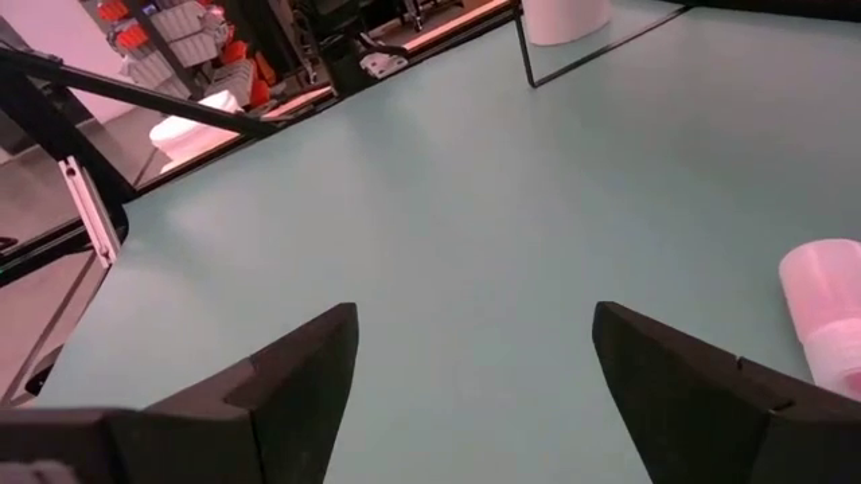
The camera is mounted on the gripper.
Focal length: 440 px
how far from the pink bottle near [824, 309] are the gripper tips right now
a: 80 mm
b: 41 mm
c: 312 mm
d: 158 mm
d
